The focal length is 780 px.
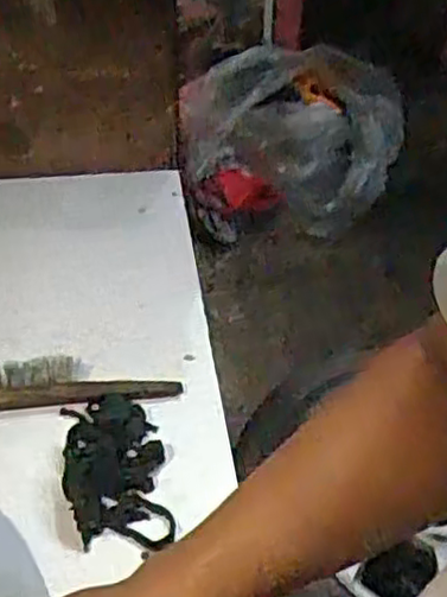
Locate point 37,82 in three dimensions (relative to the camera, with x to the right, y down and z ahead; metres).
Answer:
(-0.236, -0.274, 0.957)

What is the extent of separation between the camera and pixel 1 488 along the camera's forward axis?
0.77 meters

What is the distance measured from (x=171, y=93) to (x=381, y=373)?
0.73 metres

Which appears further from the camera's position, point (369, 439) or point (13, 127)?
point (13, 127)

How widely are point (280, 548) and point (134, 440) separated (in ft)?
1.26

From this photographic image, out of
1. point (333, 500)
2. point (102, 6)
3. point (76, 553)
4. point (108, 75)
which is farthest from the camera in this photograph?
point (108, 75)

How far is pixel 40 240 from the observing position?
3.259 ft

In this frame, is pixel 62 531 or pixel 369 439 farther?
pixel 62 531

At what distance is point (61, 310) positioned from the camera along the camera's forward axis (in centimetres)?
96.6

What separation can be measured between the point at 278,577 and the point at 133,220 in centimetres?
67.6

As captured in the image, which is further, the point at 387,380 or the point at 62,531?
the point at 62,531

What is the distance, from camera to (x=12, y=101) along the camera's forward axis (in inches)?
38.74

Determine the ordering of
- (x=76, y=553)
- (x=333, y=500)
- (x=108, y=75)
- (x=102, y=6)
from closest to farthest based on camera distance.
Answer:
(x=333, y=500)
(x=76, y=553)
(x=102, y=6)
(x=108, y=75)

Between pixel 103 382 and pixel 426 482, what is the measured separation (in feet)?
1.56

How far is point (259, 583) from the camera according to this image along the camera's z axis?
41.6cm

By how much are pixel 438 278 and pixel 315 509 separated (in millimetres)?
135

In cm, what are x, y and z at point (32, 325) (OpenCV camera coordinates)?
(-23.3, 3.3, 94.8)

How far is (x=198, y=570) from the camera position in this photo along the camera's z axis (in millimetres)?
422

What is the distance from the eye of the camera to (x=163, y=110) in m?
1.11

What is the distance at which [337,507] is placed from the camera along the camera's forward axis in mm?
422

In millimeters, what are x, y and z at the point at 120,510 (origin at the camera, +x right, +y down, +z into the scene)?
(-97, 196, 749)

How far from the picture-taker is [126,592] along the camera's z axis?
17.18 inches

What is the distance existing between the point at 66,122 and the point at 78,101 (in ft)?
0.17
